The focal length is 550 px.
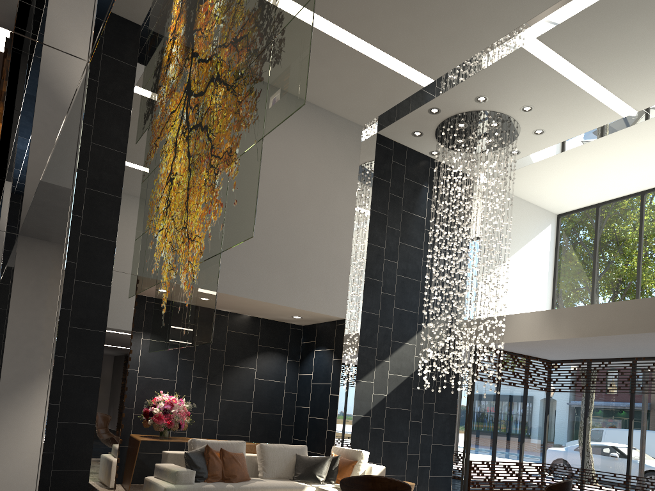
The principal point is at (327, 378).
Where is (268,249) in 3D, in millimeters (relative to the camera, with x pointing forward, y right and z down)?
(7917, -840, -1842)

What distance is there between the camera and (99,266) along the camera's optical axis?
6.64 m

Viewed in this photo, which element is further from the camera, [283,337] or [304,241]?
[283,337]

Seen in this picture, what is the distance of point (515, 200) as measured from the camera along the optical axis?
36.0ft

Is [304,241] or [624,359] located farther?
[624,359]

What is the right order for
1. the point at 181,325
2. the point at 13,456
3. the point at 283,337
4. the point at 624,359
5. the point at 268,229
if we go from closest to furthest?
the point at 13,456 < the point at 181,325 < the point at 268,229 < the point at 283,337 < the point at 624,359

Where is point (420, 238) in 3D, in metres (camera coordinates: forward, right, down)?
(9.55, 1.61, -2.41)

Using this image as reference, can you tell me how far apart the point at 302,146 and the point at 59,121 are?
6278 mm

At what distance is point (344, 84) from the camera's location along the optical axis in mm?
7780

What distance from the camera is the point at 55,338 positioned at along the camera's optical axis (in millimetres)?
2451

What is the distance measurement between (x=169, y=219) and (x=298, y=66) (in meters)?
2.00

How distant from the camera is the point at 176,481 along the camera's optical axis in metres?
5.69

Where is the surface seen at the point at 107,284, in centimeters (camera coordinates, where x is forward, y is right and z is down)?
(669, -267, -114)

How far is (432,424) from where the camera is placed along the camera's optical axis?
9.69 metres

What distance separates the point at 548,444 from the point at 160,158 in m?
9.44

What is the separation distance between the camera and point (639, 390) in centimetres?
987

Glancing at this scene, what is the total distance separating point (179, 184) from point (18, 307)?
2.29 metres

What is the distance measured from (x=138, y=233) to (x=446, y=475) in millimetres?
6818

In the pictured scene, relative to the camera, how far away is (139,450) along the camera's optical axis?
26.8ft

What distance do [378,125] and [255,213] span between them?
666cm

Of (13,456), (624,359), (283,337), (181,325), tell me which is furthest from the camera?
(624,359)

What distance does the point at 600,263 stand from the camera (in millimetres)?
10837

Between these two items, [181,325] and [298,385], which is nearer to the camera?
[181,325]
